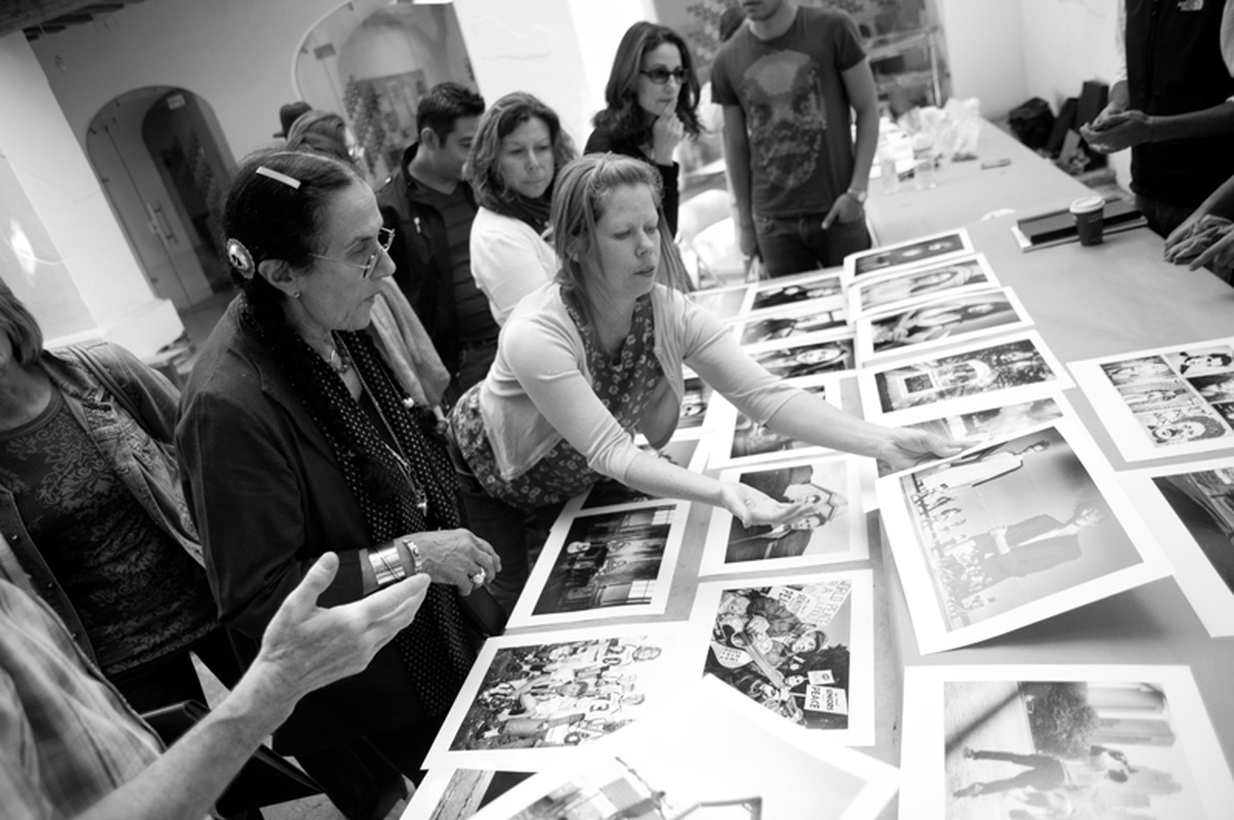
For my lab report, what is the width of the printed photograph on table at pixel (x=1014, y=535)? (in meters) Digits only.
0.30
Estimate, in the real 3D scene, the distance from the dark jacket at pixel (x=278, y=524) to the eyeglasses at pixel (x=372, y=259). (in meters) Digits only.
0.39
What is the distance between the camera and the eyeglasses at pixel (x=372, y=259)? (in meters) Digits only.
1.50
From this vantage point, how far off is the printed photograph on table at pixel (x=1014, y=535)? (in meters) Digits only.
1.32
